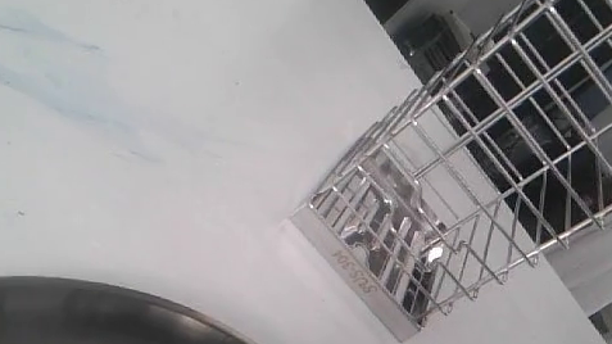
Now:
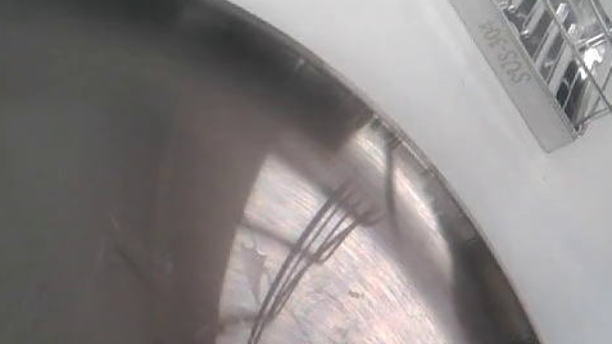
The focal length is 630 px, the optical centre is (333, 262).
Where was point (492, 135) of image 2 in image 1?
[349, 337]
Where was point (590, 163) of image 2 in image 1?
out of view
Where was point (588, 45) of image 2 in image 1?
[430, 246]
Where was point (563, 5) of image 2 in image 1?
[406, 219]
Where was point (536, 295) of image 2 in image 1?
out of view
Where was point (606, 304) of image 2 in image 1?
out of view
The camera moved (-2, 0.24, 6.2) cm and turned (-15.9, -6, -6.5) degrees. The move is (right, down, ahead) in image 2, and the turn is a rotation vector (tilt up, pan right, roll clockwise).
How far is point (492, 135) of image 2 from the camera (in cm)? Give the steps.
Same point in image 1: (349, 337)
Lens distortion: small
With the camera's turn undone = (349, 337) rotated by (15.9, 6, 6.5) degrees = (417, 166)
Shift in x = 417 - 492 = -75 px
Pixels from centre = 417 - 333 = 84 px
Depth = (focal length * move right - pixels from centre * move ahead) / shift = (630 * (-2) - 84 * 6.2) / (-75) = (-1260 - 520.8) / (-75) = -1780.8 / (-75) = 23.7 cm
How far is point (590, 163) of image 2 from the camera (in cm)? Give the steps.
Same point in image 1: out of view, so can't triangulate
Depth by eye: about 30.8 cm
